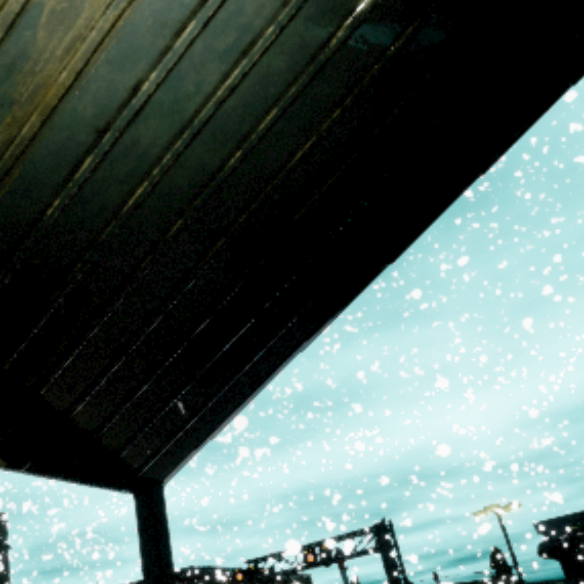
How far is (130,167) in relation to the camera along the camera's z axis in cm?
461

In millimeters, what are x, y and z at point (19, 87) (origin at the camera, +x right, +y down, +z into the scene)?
(-1649, -1188, 3863)

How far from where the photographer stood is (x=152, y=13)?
4098 millimetres

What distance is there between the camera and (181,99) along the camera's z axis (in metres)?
4.54

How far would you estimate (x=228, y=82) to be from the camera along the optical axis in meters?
4.68

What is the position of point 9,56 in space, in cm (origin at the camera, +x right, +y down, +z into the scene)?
(-165, -132, 373)

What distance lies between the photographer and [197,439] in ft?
23.5

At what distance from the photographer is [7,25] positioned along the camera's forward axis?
3.64m

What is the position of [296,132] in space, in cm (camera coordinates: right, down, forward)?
(-5, -116, 528)

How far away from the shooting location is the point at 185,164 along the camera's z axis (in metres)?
4.87

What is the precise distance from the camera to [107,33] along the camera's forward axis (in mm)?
4003

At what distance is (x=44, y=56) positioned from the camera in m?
3.85
